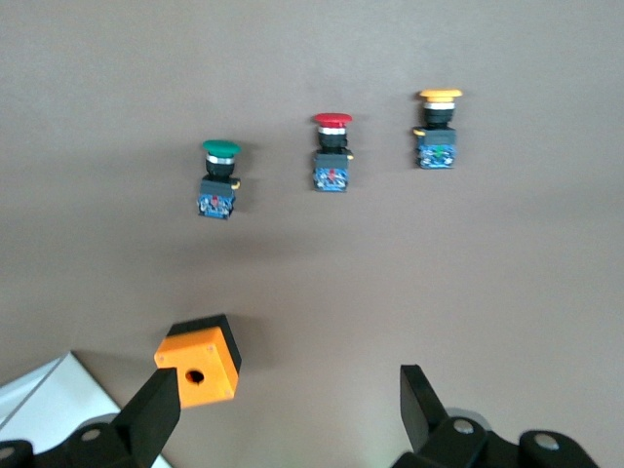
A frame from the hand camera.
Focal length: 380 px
L/R of the buttons near (331, 156) w.r.t. gripper: right
vertical error from the gripper's centerline to the buttons near (331, 156), wrist view (cm; use signs: + is down): -11.3
gripper advance to level with the buttons near (331, 156) (cm): 23.1
